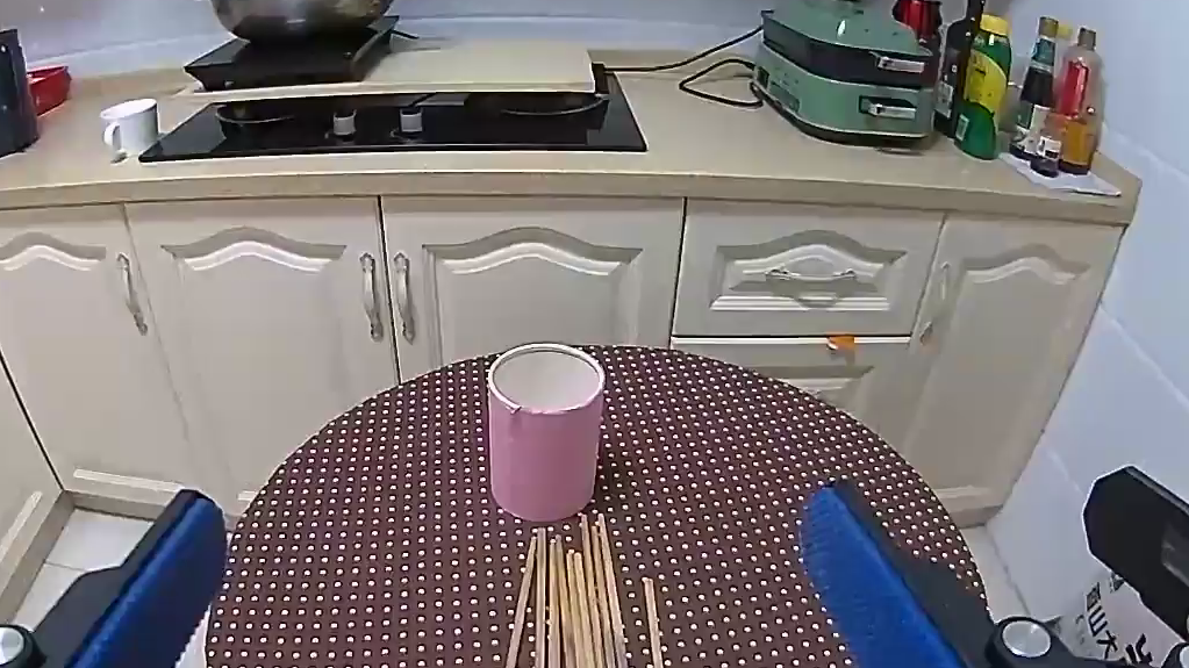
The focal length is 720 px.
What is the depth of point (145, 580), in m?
0.083
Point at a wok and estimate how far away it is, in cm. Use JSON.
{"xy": [300, 4], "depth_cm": 97.2}
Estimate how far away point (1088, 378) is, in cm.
97.4
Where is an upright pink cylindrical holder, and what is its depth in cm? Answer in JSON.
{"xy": [548, 430], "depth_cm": 46.2}
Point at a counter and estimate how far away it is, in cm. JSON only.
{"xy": [743, 159], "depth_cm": 92.5}
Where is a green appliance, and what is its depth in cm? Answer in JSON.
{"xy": [846, 72], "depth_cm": 93.8}
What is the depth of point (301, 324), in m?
1.024
